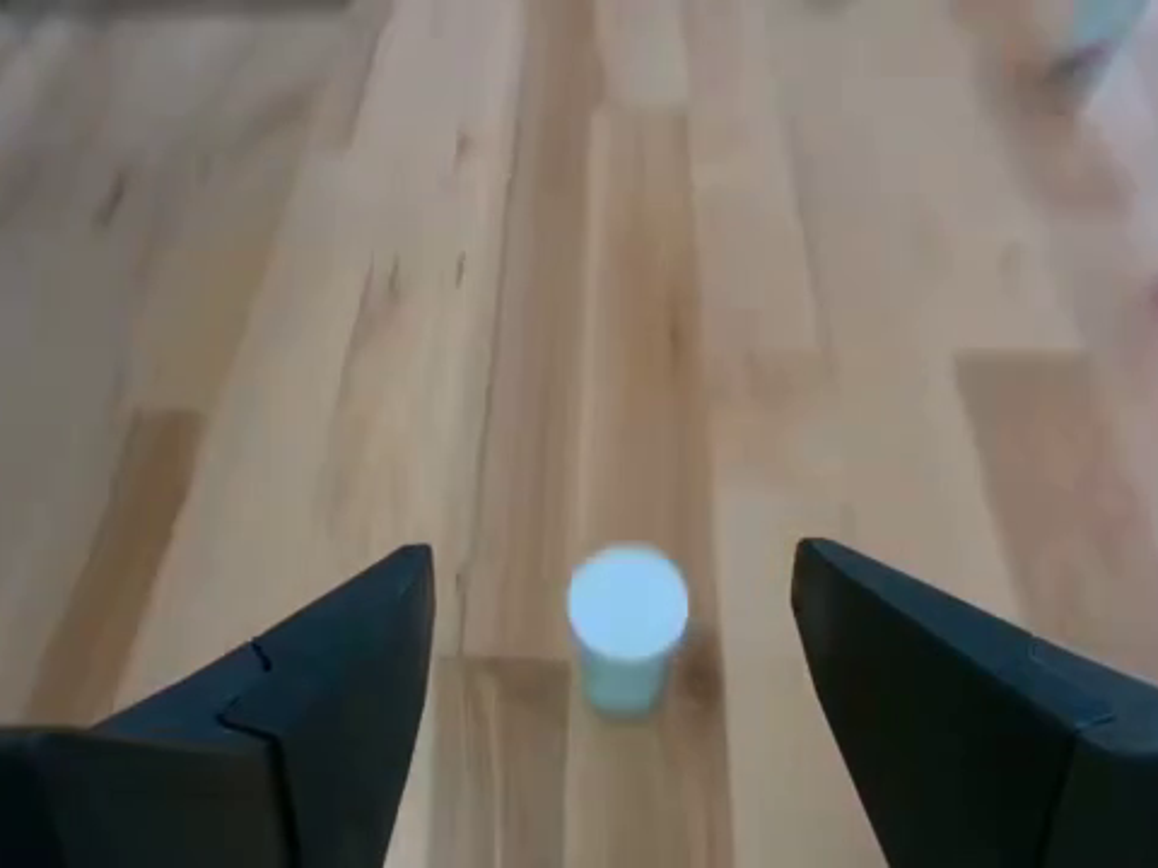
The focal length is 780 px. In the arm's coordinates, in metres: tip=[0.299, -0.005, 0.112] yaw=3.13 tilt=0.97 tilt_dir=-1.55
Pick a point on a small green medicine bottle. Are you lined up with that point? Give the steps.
Small green medicine bottle: pixel (628, 632)
Where the gripper would land if it went straight down: (598, 773)
Gap right in the image ~ 0.006 m
Gap up in the image ~ 0.015 m
Image right, in the arm's axes = (cos(yaw), sin(yaw)) = (cos(3.13), sin(3.13)) = (-1.000, 0.012)
Image up, in the arm's axes = (-sin(yaw), cos(yaw)) = (-0.012, -1.000)
Move = gap right * image right + gap up * image up = 0.006 * (-1.000, 0.012) + 0.015 * (-0.012, -1.000) = (-0.006, -0.015) m
New position = tip + move = (0.299, -0.005) + (-0.006, -0.015) = (0.293, -0.020) m
Length of the move = sqrt((-0.006)**2 + (-0.015)**2) = 0.016 m
Lined up (within 0.02 m)? 0.016 < 0.02, so yes
